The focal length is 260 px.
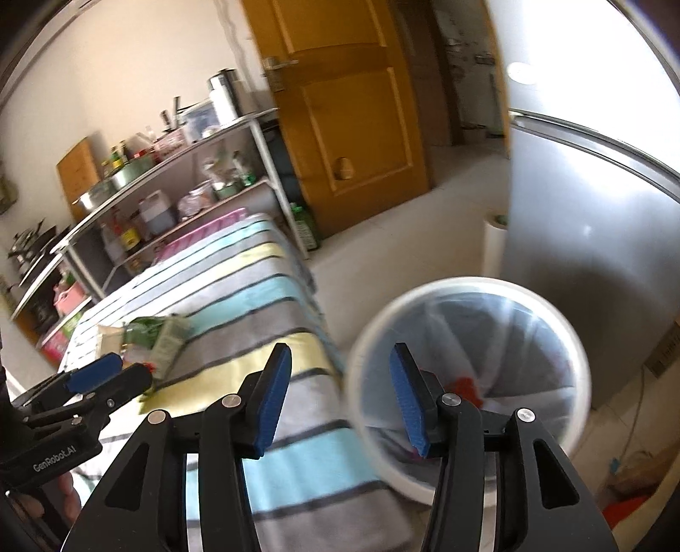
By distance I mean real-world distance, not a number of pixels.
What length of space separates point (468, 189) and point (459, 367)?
1500 mm

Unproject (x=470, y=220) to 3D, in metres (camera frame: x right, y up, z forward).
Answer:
(0.678, 0.336, 1.196)

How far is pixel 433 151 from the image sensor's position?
219.7 cm

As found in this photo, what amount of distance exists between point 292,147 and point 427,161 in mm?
841

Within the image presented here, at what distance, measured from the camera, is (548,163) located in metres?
0.326

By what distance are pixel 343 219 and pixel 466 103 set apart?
232.3 centimetres

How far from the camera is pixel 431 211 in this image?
134.0 cm

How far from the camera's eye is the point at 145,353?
0.251 metres

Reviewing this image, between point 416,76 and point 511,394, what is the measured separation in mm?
2772

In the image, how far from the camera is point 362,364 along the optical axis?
9.54 inches

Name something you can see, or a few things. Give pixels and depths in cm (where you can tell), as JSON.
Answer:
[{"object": "white bin", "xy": [467, 374], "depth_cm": 33.7}, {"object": "silver fridge", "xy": [594, 221]}]

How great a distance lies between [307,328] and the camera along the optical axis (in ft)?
0.818

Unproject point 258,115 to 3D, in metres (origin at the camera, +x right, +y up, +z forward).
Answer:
(-0.303, 0.651, 0.811)

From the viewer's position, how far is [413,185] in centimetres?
142.4

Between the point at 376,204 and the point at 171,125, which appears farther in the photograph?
the point at 376,204

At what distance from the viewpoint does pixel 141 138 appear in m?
0.919

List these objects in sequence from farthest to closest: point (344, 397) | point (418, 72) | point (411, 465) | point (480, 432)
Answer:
point (418, 72)
point (411, 465)
point (344, 397)
point (480, 432)

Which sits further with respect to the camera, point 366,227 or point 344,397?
point 366,227
